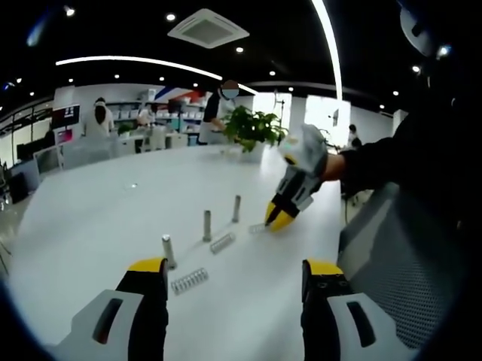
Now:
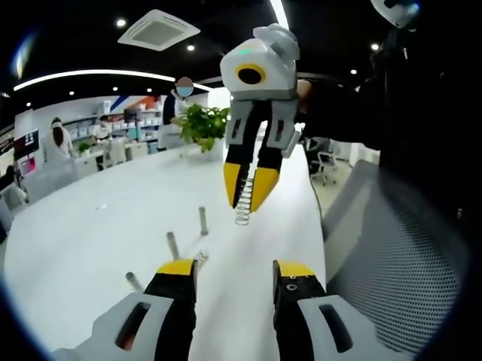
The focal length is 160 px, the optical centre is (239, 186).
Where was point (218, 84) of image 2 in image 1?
[264, 89]
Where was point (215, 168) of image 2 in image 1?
[254, 168]
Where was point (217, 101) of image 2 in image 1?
[262, 105]
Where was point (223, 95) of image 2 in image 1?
[268, 100]
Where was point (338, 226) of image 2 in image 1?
[353, 239]
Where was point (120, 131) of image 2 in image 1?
[161, 119]
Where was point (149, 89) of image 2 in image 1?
[195, 84]
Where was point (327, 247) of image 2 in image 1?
[342, 257]
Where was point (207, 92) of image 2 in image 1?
[253, 95]
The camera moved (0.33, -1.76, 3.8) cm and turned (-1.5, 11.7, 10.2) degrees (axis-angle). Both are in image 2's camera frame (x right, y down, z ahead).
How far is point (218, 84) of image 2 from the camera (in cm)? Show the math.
In image 1: (264, 89)
Lens distortion: too large to triangulate
Depth by eye ≈ 458.9 cm
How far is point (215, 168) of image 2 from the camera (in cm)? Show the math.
In image 1: (254, 168)
Lens distortion: small
Corrected for the turn = (254, 168) rotated by (1.5, -11.7, -10.2) degrees = (218, 164)
Parallax in y = 164 - 168 = -4 px, too small to triangulate
Depth by eye ≈ 74.5 cm
